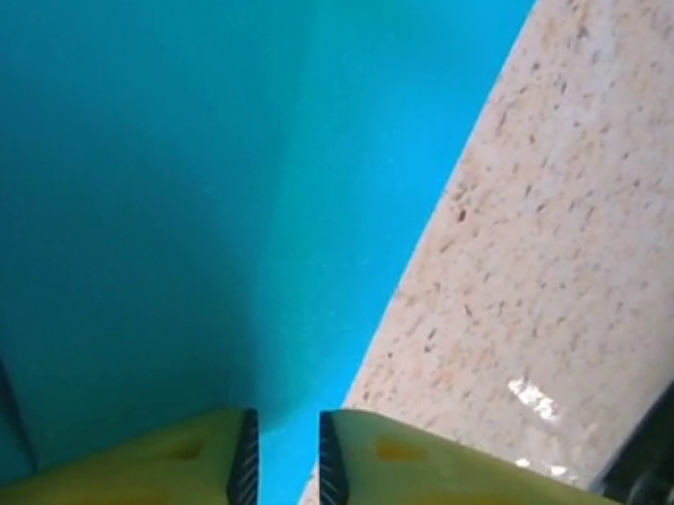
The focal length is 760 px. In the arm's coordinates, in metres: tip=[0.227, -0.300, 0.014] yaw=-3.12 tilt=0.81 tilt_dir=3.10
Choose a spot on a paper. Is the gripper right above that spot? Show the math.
Paper: at (199, 90)
Spot straight below the gripper: (254, 418)
Error right in the picture ≈ -0.005 m
Error up in the picture ≈ 0.047 m
Picture right, in the arm's axes = (cos(yaw), sin(yaw)) = (cos(-3.12), sin(-3.12)) = (-1.000, -0.022)
Picture up, in the arm's axes = (-sin(yaw), cos(yaw)) = (0.022, -1.000)
Move = error right × picture right + error up × picture up = -0.005 × (-1.000, -0.022) + 0.047 × (0.022, -1.000) = (0.006, -0.047) m
Target = tip + move = (0.227, -0.300) + (0.006, -0.047) = (0.233, -0.347) m
Distance to move = √(0.006² + (-0.047)²) = 0.047 m
Lined up (within 0.02 m)? 0.047 ≥ 0.02, so no
